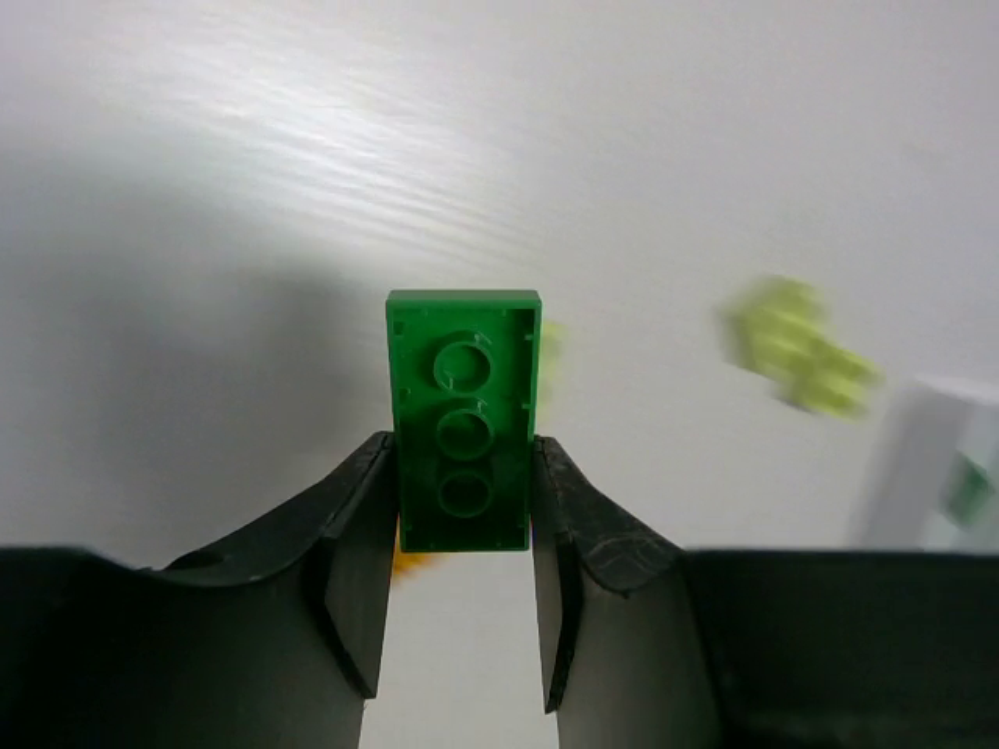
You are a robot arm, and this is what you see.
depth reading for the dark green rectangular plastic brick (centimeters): 12.5
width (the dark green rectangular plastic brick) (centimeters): 3.0
